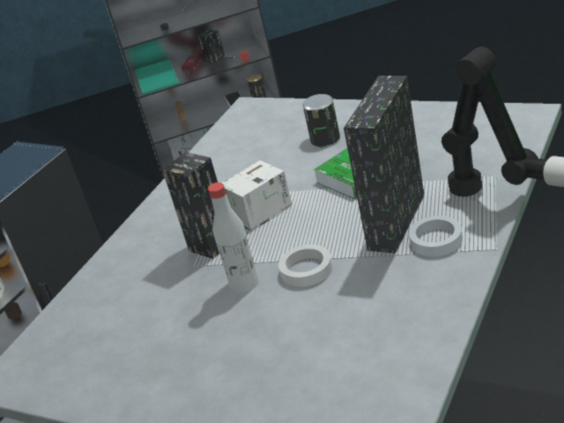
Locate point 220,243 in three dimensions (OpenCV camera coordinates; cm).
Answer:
(-11.7, 6.1, 171.6)

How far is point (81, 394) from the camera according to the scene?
5.331 ft

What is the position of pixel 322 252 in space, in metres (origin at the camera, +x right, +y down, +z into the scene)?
(0.081, 0.081, 1.786)

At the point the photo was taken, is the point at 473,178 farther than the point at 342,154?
No

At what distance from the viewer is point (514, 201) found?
6.031 ft

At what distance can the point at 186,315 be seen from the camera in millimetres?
1753

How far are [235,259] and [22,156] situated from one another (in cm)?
137.5

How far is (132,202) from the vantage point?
4002mm

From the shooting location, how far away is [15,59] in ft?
16.011

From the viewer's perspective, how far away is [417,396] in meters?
1.453

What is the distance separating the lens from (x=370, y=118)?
1653 millimetres

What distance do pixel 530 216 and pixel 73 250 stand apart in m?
1.639

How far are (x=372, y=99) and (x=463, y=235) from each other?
326 mm

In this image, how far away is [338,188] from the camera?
1.994 metres

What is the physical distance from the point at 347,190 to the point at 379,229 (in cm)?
23.7

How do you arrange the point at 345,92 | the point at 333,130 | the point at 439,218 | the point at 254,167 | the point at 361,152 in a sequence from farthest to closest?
the point at 345,92
the point at 333,130
the point at 254,167
the point at 439,218
the point at 361,152

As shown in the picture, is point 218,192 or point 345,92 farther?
point 345,92

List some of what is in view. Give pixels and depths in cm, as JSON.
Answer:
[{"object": "bottle", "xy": [232, 242], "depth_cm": 170.9}]
